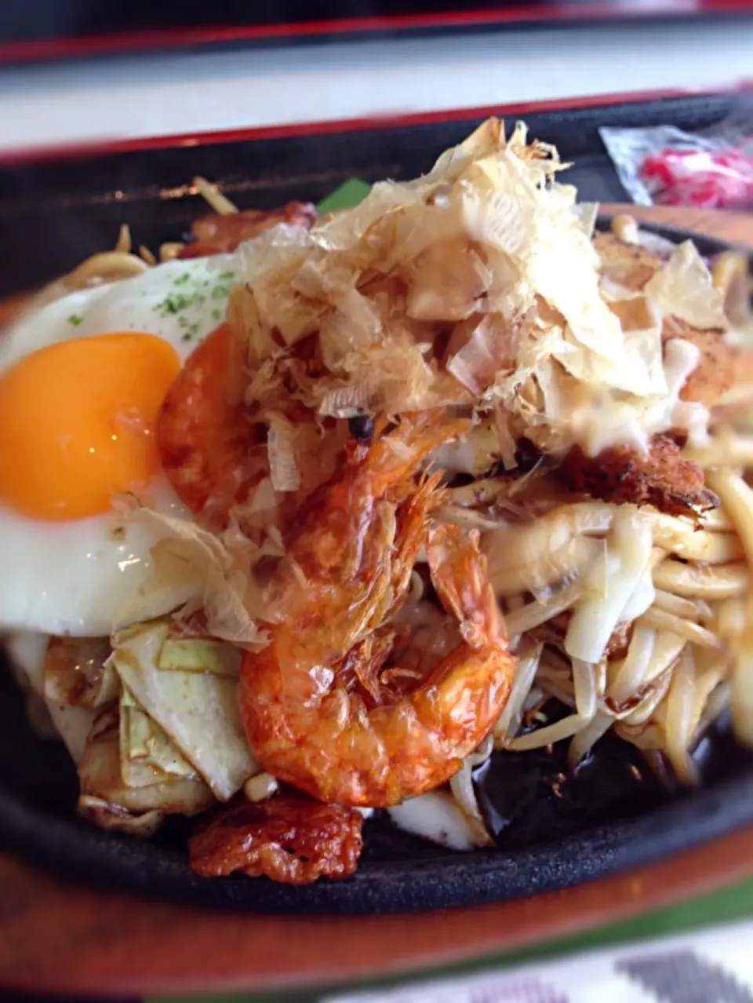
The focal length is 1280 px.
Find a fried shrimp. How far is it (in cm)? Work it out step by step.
Pixel: (360, 638)
Opposite edges: (351, 804), (408, 418)
Apparent size = √((408 - 351)² + (804 - 418)²) = 390 px
Physical size ≈ 8.0 cm
Distance = focal length × physical size / apparent size = 1280 × 8.0 / 390 = 26.3 cm
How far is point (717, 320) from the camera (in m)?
0.318
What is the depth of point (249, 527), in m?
0.276
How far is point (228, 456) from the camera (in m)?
0.287
